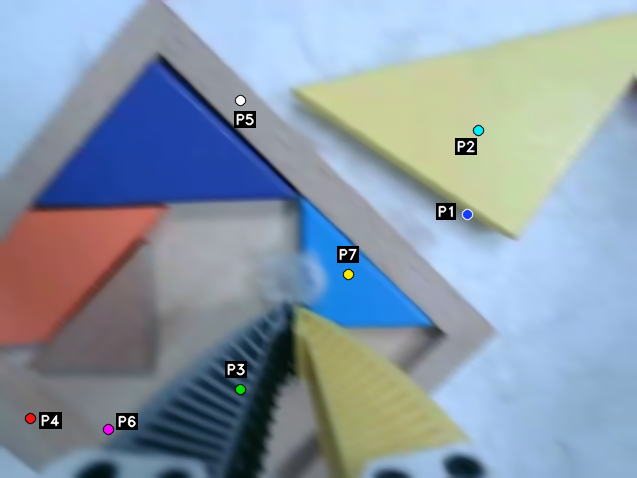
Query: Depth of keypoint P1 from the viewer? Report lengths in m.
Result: 0.12m, roughly.
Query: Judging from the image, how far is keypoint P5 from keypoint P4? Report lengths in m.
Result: Best guess: 0.11m.
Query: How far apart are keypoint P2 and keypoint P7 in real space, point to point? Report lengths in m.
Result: Around 0.05m.
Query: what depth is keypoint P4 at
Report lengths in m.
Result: Depth: 0.13m.
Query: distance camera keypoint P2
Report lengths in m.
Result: About 0.11m.
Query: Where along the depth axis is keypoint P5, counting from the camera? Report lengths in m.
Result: It's roughly 0.11m from the lens.
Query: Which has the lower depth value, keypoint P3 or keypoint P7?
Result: Looks like keypoint P3.
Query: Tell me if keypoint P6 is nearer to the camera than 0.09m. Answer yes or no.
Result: No.
